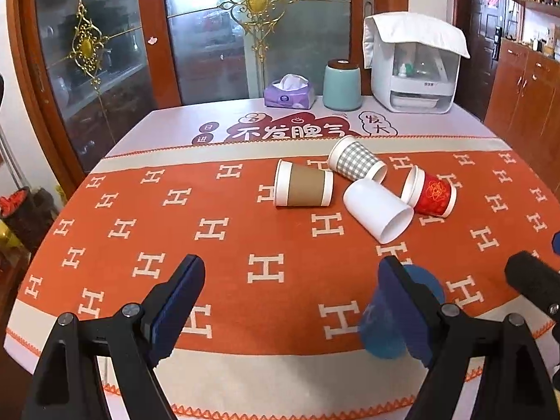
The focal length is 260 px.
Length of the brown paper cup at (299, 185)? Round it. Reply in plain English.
close to 8 cm
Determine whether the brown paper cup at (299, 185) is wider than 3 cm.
Yes
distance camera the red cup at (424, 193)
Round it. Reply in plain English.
34 cm from the camera.
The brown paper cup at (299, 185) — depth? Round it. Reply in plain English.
It's roughly 37 cm from the lens.
